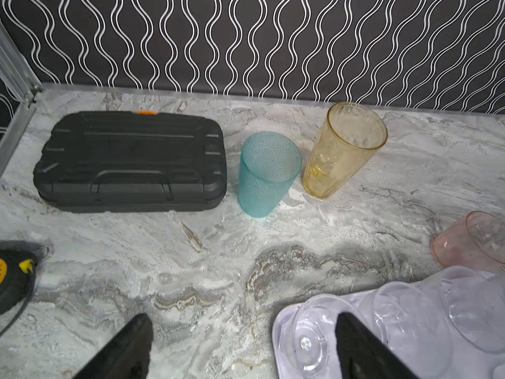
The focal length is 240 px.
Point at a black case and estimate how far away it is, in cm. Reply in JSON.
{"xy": [119, 161], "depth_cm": 33.1}
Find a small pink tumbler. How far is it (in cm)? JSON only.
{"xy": [472, 249], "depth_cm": 33.1}
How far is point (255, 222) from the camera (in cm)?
38.7
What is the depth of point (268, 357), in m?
0.297
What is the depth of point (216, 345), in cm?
29.6
